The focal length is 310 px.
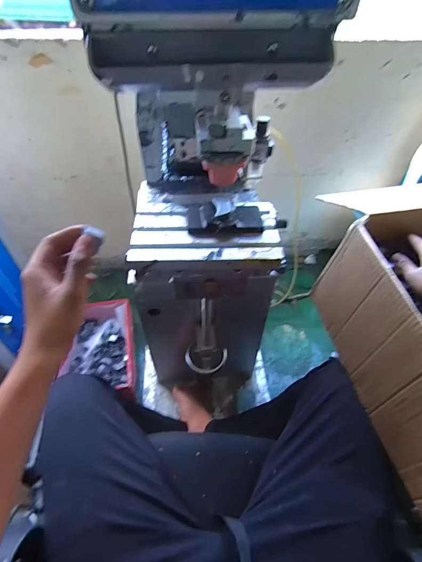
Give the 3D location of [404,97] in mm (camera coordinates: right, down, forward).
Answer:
(687, -651, 1102)

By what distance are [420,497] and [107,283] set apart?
1.33m

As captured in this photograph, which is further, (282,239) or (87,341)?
(282,239)

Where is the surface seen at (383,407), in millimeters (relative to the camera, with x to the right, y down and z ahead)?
(260, 191, 469)

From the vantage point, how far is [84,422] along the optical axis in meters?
0.52

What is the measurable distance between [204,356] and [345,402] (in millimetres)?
324

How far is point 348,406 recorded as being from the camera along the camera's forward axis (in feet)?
1.65

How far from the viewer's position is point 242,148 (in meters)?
0.35

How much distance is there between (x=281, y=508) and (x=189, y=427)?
0.46 m

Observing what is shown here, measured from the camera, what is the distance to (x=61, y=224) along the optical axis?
1.30 metres

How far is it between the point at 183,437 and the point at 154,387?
0.50m

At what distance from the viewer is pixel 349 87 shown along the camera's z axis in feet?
3.46

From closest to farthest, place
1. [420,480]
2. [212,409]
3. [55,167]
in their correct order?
[420,480], [212,409], [55,167]

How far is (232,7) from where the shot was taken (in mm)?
187

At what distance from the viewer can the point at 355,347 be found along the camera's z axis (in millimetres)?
528

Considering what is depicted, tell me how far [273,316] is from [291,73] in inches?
47.67

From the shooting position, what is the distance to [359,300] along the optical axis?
0.52 m

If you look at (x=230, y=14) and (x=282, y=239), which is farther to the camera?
(x=282, y=239)

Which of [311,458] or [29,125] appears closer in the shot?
[311,458]

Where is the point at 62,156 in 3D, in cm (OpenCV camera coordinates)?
(-55.9, -47.0, 116.9)

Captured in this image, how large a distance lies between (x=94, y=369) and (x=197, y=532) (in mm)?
811

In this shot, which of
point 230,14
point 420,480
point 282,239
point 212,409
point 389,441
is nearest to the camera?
point 230,14

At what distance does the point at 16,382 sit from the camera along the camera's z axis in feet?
0.98
